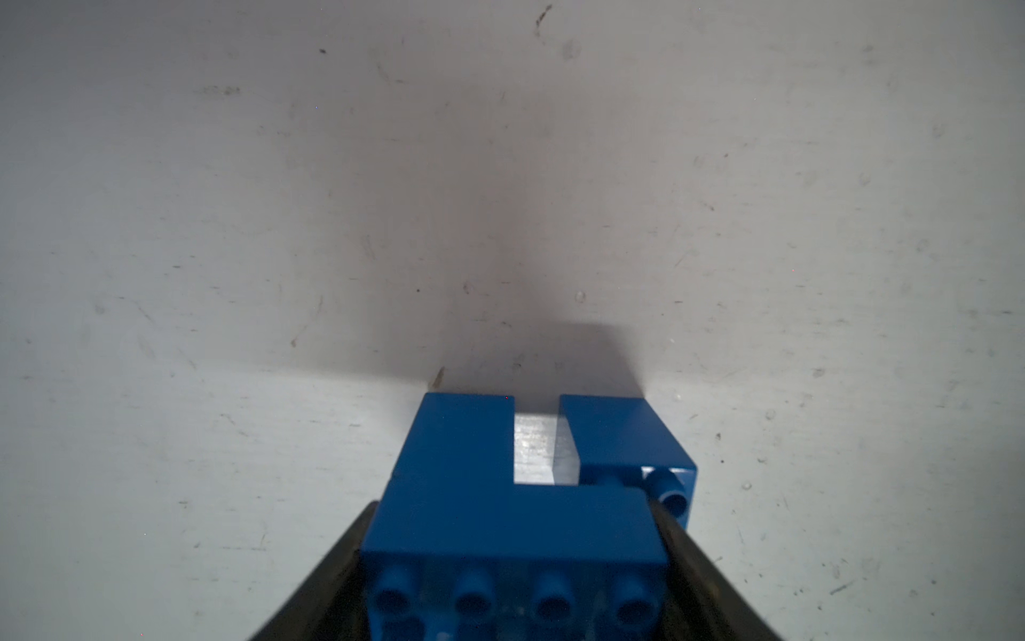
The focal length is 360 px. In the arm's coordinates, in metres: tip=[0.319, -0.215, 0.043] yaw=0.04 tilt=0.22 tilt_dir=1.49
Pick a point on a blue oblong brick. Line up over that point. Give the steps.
Blue oblong brick: pixel (510, 533)
Where the gripper would land: (510, 517)
Gap right in the image ≈ 0.000 m
Gap up in the image ≈ 0.017 m (measured in the arm's xy plane; from this camera angle, the point appears below the landing spot)
Image right, in the arm's axes = (cos(yaw), sin(yaw)) = (cos(0.04), sin(0.04)) = (0.999, 0.040)
Image up, in the arm's axes = (-sin(yaw), cos(yaw)) = (-0.040, 0.999)
Move = gap right × image right + gap up × image up = 0.000 × (0.999, 0.040) + 0.017 × (-0.040, 0.999) = (-0.001, 0.017) m
Target = tip + move = (0.319, -0.215) + (-0.001, 0.017) = (0.318, -0.198) m
Distance to move = √((-0.001)² + 0.017²) = 0.017 m
Lined up before the move (within 0.02 m)? 0.017 < 0.02, so yes
